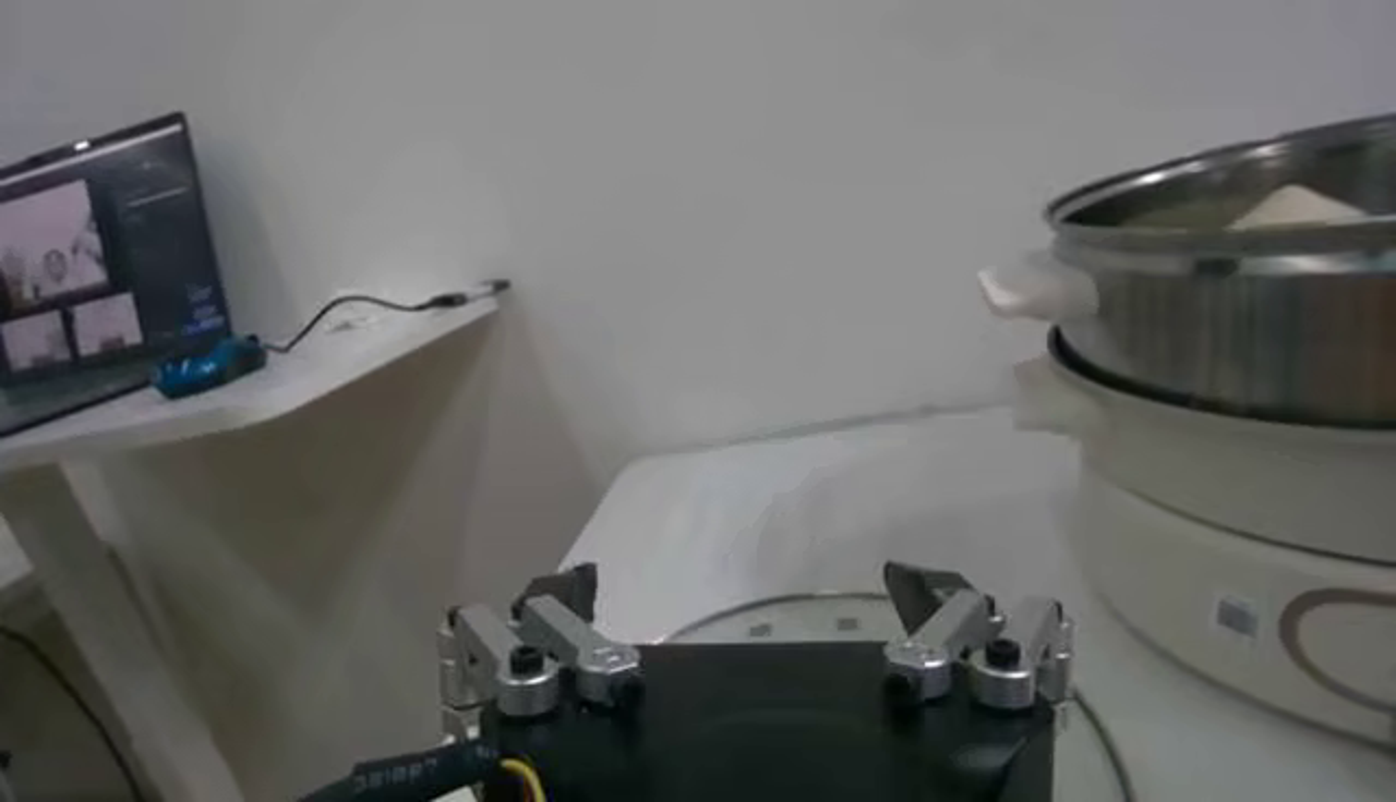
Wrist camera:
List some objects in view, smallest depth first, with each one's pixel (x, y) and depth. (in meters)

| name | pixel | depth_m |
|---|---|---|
| white electric steamer pot | [1220, 362] | 0.273 |
| blue computer mouse | [234, 358] | 0.552 |
| laptop | [110, 271] | 0.782 |

